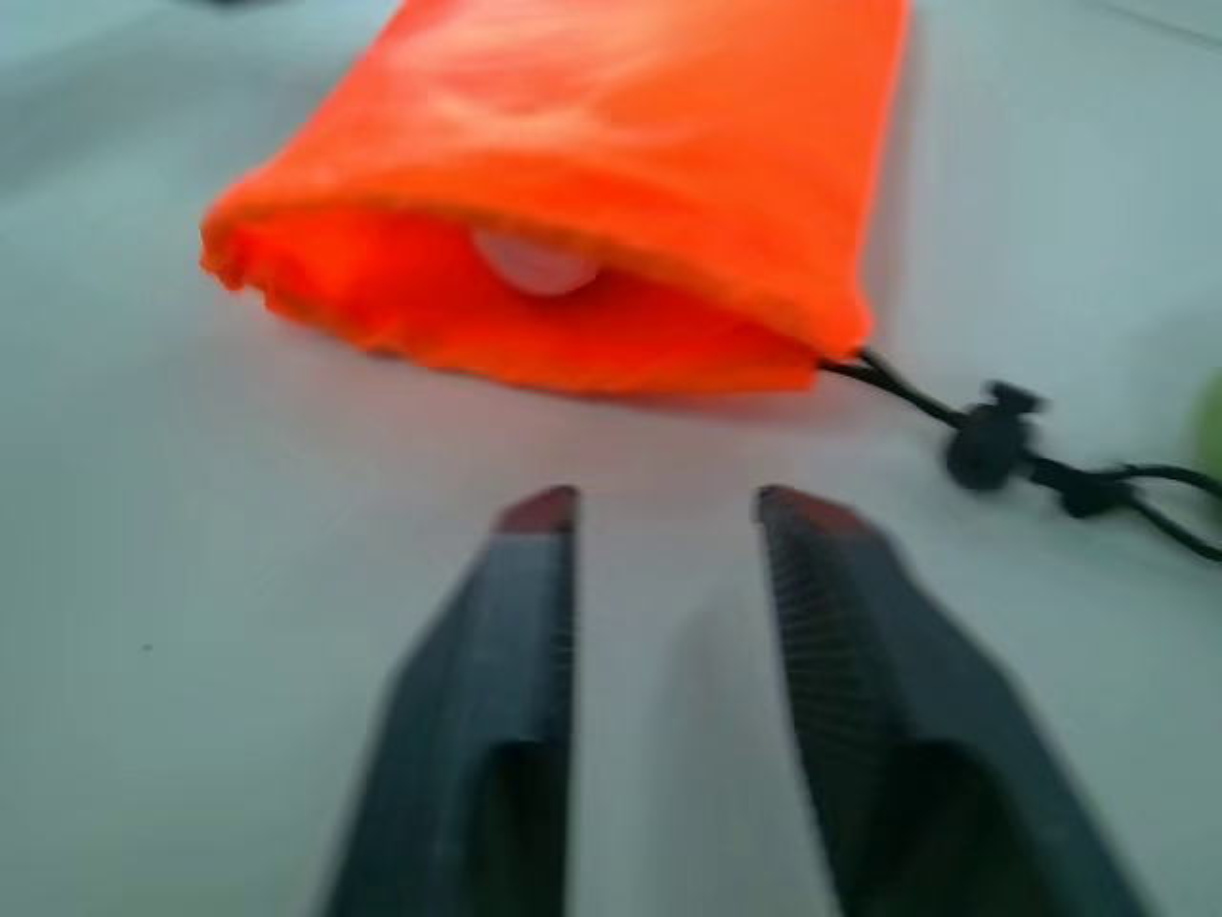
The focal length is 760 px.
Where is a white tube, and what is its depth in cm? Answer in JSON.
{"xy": [537, 260], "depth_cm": 15.1}
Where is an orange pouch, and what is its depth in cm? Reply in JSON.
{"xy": [631, 134], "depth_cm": 15.0}
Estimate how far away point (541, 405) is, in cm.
14.6
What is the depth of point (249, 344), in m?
0.162
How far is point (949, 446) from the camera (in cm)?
13.4
